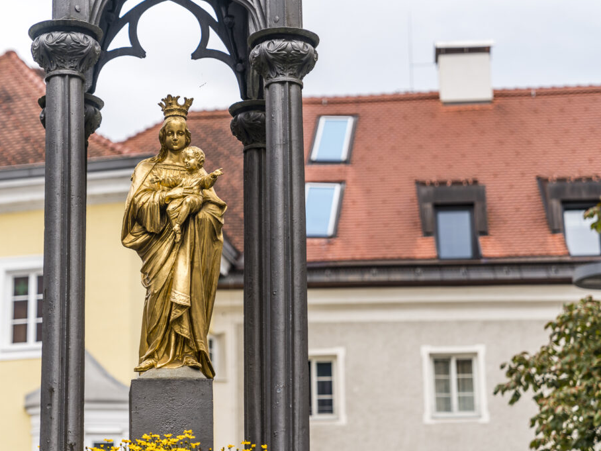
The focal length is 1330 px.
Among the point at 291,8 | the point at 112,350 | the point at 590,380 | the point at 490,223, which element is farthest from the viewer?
the point at 490,223

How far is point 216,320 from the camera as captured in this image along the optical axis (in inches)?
1087

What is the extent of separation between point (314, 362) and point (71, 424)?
1945cm

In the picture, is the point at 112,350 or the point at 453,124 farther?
the point at 453,124

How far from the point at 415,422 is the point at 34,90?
10699mm

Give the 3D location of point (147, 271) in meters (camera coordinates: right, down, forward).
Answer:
(-1.15, 0.34, 9.94)

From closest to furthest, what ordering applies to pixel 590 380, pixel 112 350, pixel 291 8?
pixel 291 8 < pixel 590 380 < pixel 112 350

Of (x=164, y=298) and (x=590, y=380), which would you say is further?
(x=590, y=380)

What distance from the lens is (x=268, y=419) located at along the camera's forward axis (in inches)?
348

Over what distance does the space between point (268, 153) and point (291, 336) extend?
1.31m

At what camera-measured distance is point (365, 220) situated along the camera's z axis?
93.6 ft

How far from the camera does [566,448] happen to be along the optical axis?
53.5ft

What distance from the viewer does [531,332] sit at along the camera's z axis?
1089 inches

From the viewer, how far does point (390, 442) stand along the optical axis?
1088 inches

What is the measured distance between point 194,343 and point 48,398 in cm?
151

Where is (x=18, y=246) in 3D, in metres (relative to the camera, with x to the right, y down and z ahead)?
(-5.44, 0.40, 25.45)

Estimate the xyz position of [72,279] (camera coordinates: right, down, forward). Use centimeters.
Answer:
(-153, 36, 884)

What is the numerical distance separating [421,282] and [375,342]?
1623 mm

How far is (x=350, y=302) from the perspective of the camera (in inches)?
1084

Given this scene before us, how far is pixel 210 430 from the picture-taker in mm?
9567

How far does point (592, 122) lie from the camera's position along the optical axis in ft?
104

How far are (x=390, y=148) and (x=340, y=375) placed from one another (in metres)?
5.97

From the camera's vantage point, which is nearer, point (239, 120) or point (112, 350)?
point (239, 120)
